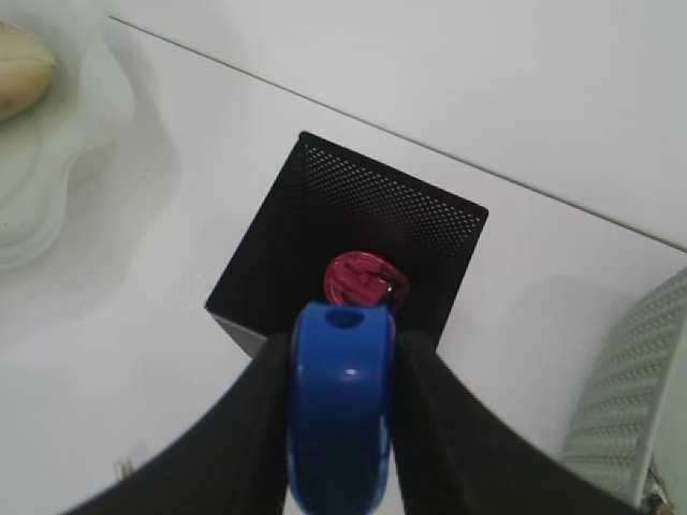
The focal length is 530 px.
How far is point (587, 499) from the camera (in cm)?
6.1
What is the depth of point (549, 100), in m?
0.328
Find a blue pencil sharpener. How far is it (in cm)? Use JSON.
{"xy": [340, 401], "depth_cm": 9.7}
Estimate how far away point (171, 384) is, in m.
0.260
